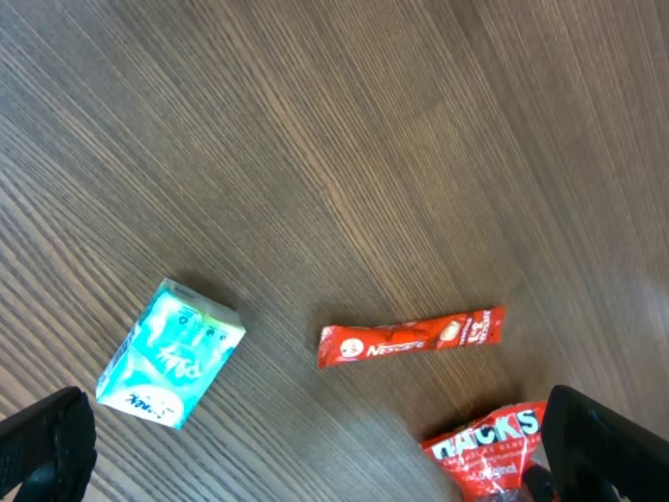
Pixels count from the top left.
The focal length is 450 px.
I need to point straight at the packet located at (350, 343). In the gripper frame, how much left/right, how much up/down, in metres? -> right 0.021 / down 0.113
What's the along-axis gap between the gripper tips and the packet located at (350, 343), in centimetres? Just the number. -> 17.1
